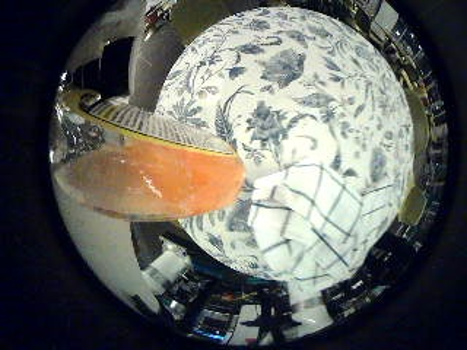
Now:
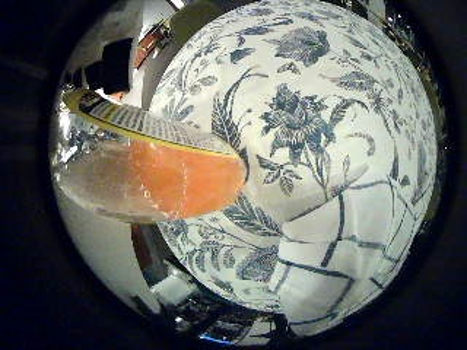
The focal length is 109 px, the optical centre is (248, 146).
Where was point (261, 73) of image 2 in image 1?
[250, 91]
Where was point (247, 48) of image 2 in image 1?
[242, 67]
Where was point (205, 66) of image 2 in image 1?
[209, 76]
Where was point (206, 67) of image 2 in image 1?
[210, 77]
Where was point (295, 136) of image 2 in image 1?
[264, 134]
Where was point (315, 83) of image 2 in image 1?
[284, 101]
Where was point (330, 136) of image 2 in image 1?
[285, 136]
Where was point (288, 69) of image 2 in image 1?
[267, 90]
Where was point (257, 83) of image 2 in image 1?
[246, 98]
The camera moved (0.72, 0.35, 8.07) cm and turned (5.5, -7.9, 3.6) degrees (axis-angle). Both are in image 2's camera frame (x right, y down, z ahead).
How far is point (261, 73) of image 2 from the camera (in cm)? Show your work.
Match in image 1: (250, 91)
Lens distortion: too large to triangulate
Depth by eye ~ 11.7 cm
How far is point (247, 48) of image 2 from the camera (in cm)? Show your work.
Match in image 1: (242, 67)
Lens distortion: too large to triangulate
Depth by eye ~ 13.0 cm
